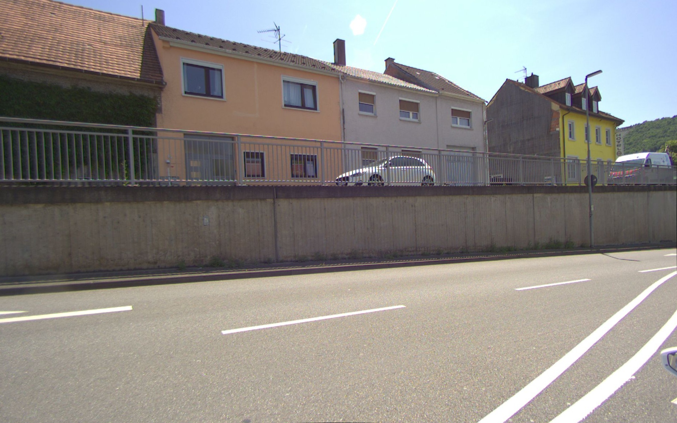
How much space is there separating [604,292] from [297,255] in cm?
712

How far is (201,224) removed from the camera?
851cm

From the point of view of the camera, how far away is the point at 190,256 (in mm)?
8367

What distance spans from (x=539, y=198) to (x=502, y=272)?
8.56m

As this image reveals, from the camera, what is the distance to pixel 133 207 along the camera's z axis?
25.6 ft

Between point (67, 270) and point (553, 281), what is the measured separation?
1062cm

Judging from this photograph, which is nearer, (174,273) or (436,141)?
(174,273)

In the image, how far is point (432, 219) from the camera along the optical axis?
12.5 metres

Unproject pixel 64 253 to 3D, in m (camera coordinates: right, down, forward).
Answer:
(-5.72, 0.78, 7.17)

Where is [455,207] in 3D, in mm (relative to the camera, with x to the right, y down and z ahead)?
(4286, -239, 13062)

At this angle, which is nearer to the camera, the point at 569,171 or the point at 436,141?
the point at 569,171

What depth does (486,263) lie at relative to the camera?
10729mm

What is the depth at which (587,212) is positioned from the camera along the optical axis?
1812cm

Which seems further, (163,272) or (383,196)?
(383,196)

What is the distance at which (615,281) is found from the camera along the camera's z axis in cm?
820

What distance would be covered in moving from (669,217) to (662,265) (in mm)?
17366

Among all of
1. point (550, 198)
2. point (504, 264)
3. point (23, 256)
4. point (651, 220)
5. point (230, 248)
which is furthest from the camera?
point (651, 220)

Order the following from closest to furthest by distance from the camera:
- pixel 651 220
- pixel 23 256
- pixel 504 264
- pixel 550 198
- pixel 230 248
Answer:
pixel 23 256
pixel 230 248
pixel 504 264
pixel 550 198
pixel 651 220

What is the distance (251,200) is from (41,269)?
4.48 metres

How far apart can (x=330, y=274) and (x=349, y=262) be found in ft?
4.12

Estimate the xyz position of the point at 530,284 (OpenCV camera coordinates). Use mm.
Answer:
(4133, 1474, 7558)

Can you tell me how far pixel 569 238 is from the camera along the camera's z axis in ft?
56.1

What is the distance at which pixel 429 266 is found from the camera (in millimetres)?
9938
